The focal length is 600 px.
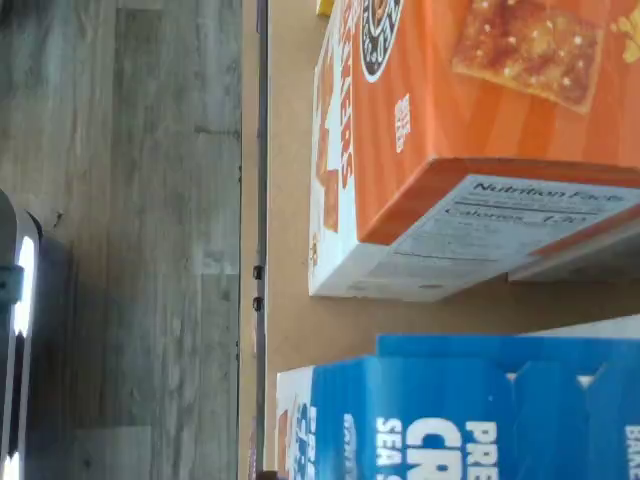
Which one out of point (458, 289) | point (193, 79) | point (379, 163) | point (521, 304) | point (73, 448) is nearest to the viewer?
point (379, 163)

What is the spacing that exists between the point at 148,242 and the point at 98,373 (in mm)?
229

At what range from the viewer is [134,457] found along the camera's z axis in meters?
0.961

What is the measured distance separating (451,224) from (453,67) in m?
0.055

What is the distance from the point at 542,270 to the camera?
318 millimetres

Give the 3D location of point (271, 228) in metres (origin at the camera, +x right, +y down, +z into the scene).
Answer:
(-0.032, -0.013, 0.340)

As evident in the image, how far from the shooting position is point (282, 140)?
1.160 ft

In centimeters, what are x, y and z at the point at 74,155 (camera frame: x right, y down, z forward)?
(-44.0, -16.5, 105.0)

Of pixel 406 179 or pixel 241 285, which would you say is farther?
pixel 241 285

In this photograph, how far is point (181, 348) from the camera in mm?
1009

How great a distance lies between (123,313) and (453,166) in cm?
95.2

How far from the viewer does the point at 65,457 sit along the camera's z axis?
0.945 metres

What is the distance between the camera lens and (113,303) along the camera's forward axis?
1007 millimetres

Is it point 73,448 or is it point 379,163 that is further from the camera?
point 73,448

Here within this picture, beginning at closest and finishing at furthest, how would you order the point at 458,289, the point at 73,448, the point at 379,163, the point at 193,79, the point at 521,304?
1. the point at 379,163
2. the point at 458,289
3. the point at 521,304
4. the point at 73,448
5. the point at 193,79

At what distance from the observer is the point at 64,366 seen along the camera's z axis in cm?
97.4

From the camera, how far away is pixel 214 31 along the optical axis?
45.18 inches

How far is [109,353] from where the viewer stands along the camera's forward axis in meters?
0.989

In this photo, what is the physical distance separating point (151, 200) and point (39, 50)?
0.340m

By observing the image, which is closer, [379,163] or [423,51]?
[423,51]

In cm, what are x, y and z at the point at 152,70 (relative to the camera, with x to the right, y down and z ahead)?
(-32.2, -32.9, 110.9)

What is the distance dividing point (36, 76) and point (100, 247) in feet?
1.089

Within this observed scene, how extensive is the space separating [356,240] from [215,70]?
3.291ft
